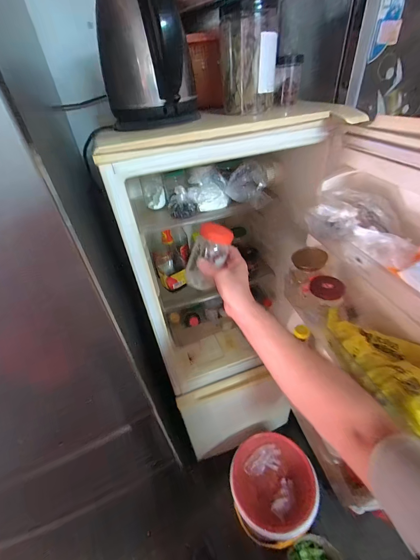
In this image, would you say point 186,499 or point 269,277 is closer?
point 269,277

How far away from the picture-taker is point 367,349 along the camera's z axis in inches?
17.27

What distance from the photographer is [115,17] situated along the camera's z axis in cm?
39.3

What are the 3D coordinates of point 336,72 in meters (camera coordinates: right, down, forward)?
(0.341, -0.558, 0.687)

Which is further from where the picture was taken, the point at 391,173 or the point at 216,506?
the point at 216,506

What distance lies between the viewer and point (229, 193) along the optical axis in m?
0.733

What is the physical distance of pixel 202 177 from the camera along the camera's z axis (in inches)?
30.08

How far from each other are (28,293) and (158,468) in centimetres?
92.2

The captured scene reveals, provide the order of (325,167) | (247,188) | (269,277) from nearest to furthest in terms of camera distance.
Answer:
(325,167) → (247,188) → (269,277)

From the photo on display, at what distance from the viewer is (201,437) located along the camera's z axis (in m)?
1.255

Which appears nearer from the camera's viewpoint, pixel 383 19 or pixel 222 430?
pixel 383 19

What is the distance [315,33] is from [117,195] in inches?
29.90

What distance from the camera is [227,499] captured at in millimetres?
1148

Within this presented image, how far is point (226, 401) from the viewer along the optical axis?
4.302 ft

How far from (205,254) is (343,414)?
324mm

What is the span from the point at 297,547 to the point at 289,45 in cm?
189.6

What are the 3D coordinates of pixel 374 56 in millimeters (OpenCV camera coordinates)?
(418, -568, 648)

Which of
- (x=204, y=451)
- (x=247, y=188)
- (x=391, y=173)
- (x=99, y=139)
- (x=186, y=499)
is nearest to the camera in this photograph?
(x=391, y=173)

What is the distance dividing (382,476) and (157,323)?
0.534 meters

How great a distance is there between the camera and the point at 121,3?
37.9cm

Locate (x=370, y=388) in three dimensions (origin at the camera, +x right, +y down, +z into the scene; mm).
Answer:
(251, 171, 400)

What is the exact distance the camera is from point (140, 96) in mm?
443

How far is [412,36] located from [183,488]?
177.7 centimetres
